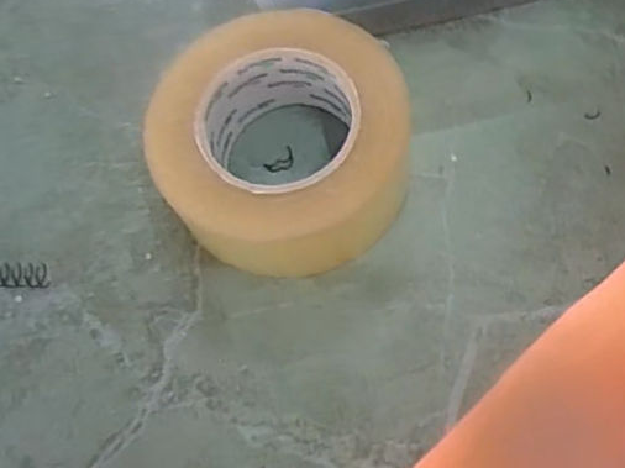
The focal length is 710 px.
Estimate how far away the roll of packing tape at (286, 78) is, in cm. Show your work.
Edge pixels: (143, 138), (411, 138)
True span ≈ 14.1 cm
Span in pixels = 411 - 143 = 268 px
Depth = focal length * true span / span in pixels = 710 * 14.1 / 268 = 37.4 cm
